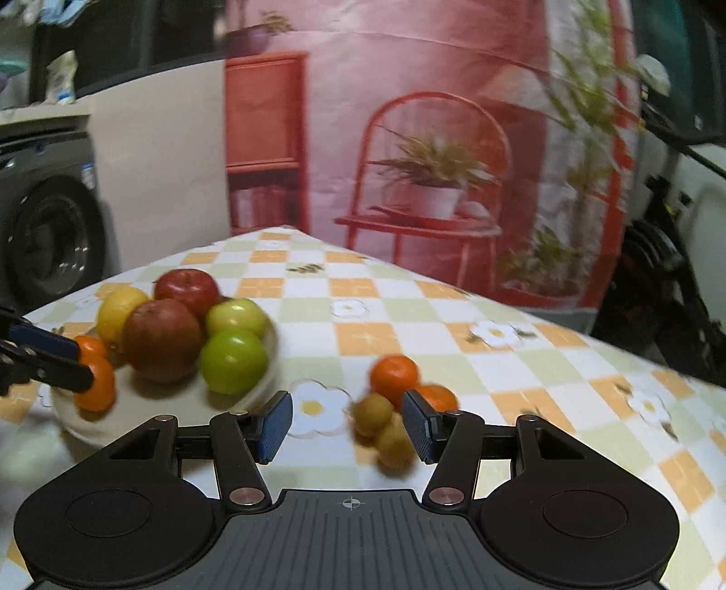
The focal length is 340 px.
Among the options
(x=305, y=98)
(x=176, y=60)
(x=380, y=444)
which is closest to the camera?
(x=380, y=444)

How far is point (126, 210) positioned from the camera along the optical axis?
1.045m

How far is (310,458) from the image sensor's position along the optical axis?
0.607 feet

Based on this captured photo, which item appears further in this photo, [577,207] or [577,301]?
[577,301]

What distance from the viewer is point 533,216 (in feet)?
2.904

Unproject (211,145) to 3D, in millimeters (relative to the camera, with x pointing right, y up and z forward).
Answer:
(-505, 517, 992)

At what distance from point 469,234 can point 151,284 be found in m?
0.781

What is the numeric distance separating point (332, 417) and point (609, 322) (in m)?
1.272

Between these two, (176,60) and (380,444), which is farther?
(176,60)

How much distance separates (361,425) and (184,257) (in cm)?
42.1

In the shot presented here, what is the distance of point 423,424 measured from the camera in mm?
98

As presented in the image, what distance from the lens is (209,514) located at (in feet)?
0.150

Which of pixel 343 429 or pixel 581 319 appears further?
pixel 581 319

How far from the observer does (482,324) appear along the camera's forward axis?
0.345 metres

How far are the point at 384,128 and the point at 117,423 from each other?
2.601 ft

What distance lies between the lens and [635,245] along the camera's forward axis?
35.78 inches

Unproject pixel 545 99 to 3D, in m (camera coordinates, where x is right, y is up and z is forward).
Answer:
(0.509, 0.550, 0.726)

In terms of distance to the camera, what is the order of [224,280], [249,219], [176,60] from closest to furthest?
[224,280]
[249,219]
[176,60]

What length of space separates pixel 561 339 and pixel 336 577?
14.30 inches

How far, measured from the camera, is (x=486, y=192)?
0.845 meters

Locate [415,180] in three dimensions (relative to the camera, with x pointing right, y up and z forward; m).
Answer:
(0.134, 0.290, 0.822)

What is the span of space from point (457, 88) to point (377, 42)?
8.88 inches

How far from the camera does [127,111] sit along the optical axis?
881 mm
